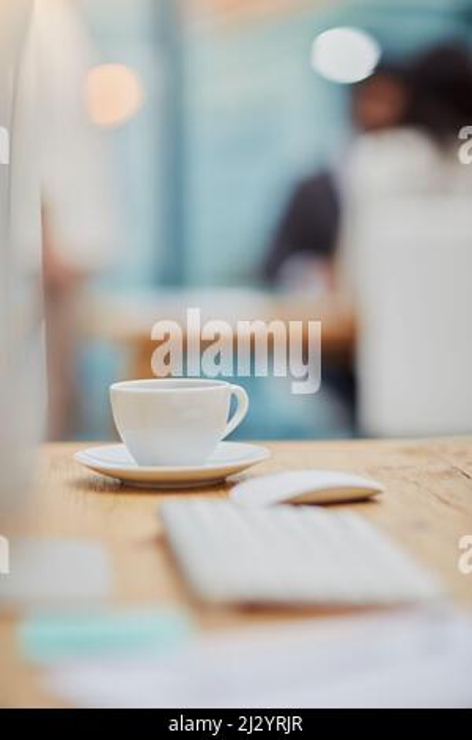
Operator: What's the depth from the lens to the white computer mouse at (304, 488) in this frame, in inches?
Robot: 44.4 in
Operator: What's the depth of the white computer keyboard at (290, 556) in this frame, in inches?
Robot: 37.3 in
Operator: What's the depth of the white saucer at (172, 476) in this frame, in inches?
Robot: 47.6 in
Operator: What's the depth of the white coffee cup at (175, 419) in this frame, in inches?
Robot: 48.3 in
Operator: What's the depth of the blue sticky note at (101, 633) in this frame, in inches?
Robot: 34.5 in
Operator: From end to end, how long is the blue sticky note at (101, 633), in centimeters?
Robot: 9.8 cm
